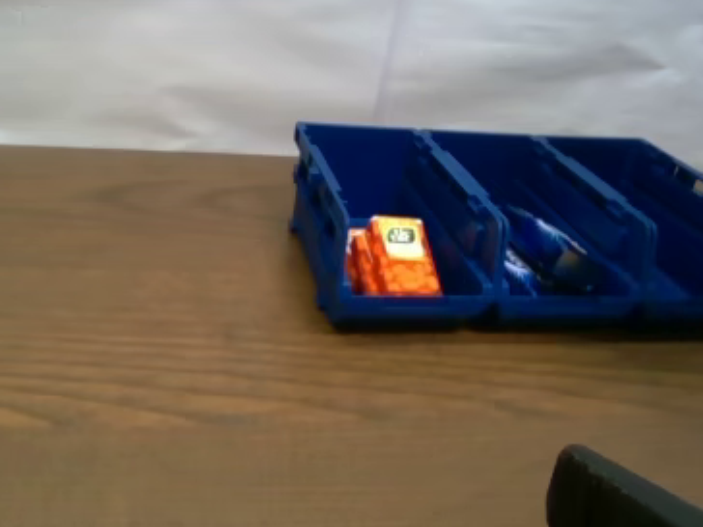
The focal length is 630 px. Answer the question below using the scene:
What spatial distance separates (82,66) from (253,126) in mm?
167

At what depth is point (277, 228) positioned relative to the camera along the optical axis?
49.8cm

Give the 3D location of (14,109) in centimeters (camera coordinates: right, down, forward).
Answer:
(-30.5, -14.1, 52.2)

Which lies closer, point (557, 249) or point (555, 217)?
point (557, 249)

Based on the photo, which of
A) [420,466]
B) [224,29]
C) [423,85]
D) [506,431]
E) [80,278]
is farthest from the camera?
[423,85]

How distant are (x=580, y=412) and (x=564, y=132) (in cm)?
37.9

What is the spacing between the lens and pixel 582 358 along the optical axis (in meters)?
0.430

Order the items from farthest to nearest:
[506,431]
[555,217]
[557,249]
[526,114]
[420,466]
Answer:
[526,114] > [555,217] > [557,249] > [506,431] > [420,466]

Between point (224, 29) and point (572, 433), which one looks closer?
point (572, 433)

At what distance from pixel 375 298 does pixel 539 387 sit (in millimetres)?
110

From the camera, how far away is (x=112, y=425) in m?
0.301

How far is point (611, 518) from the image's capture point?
0.084m

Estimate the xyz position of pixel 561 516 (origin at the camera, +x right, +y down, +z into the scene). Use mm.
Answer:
(29, 36, 96)

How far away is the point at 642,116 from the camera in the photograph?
700mm

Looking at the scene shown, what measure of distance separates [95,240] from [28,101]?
188 mm

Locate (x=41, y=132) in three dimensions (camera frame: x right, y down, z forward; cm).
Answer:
(-28.7, -12.3, 54.0)

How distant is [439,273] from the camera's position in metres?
0.445

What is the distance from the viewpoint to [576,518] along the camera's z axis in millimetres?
91

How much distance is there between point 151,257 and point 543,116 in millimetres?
431

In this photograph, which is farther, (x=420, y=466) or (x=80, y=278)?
(x=80, y=278)

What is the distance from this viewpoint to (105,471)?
0.279m

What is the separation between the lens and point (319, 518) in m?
0.287

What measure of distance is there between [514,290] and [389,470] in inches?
6.96
